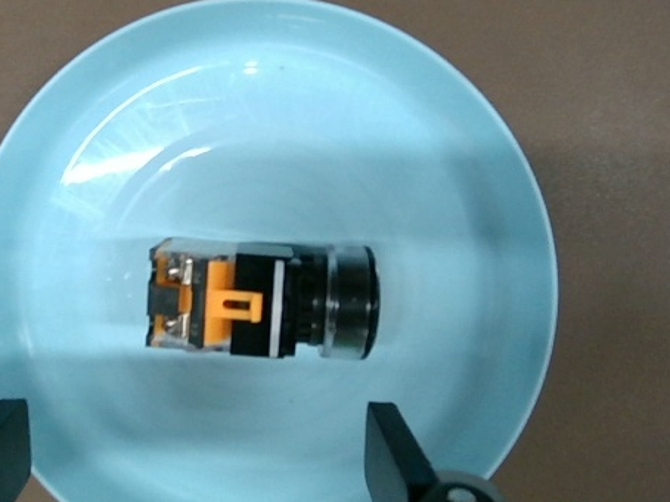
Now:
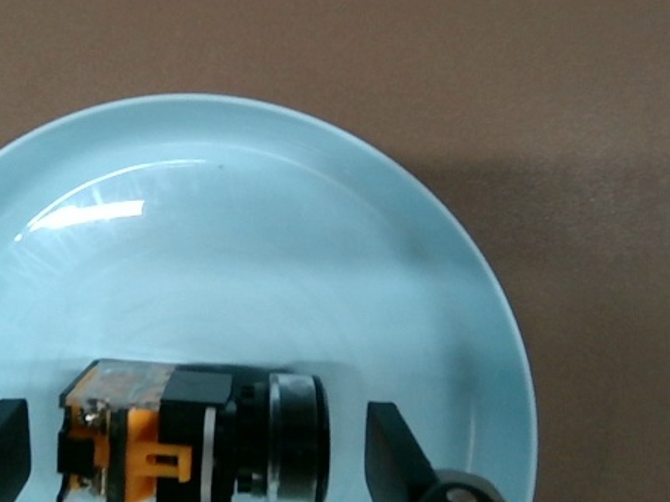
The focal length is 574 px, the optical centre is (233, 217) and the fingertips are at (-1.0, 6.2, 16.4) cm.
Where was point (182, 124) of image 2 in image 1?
[249, 27]
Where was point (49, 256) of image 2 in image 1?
[128, 146]
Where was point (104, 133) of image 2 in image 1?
[179, 35]
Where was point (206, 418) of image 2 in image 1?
[276, 268]
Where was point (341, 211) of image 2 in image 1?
[390, 107]
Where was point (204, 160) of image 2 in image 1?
[267, 60]
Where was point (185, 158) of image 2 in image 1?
[250, 58]
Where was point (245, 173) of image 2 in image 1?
[304, 73]
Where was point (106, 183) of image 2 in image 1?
[179, 81]
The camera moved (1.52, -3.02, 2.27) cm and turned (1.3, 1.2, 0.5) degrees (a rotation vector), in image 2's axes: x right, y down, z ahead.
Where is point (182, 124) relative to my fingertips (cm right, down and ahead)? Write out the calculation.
In image 1: (249, 27)
Lens distortion: small
With the camera's turn undone = (249, 27) rotated by (-1.3, -1.2, -0.5) degrees = (235, 41)
Shift in y = 41 - 124 = -83 px
Pixels from centre = 41 - 217 = -176 px
Depth = (focal length * move down - pixels from centre * move ahead) / shift = (574 * (-3.02) - (-176) * 2.27) / (-83) = (-1733.48 - (-399.52)) / (-83) = -1333.96 / (-83) = 16.1 cm
Right of the camera = (x - centre x) * depth / focal length = (182 - 233) * 16.1 / 574 = -1.4 cm
Down from the camera = (y - centre y) * depth / focal length = (124 - 217) * 16.1 / 574 = -2.6 cm
From the fingertips = (right, down, depth) - fingertips = (-1.4, -2.6, 16.1) - (-1.0, 6.2, 16.4) = (-0.4, -8.8, -0.3) cm
Between the fingers? no
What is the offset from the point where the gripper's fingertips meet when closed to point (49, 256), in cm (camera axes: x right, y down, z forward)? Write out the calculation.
In image 1: (128, 146)
Lens distortion: small
With the camera's turn undone = (128, 146) rotated by (-1.3, -1.2, -0.5) degrees = (115, 160)
Shift in y = 160 - 256 = -96 px
Pixels from centre = 160 - 217 = -57 px
Depth = (focal length * move down - pixels from centre * move ahead) / shift = (574 * (-3.02) - (-57) * 2.27) / (-96) = (-1733.48 - (-129.39)) / (-96) = -1604.09 / (-96) = 16.7 cm
Right of the camera = (x - centre x) * depth / focal length = (49 - 233) * 16.7 / 574 = -5.4 cm
Down from the camera = (y - centre y) * depth / focal length = (256 - 217) * 16.7 / 574 = 1.1 cm
From the fingertips = (right, down, depth) - fingertips = (-5.4, 1.1, 16.7) - (-1.0, 6.2, 16.4) = (-4.4, -5.1, 0.3) cm
Between the fingers? no
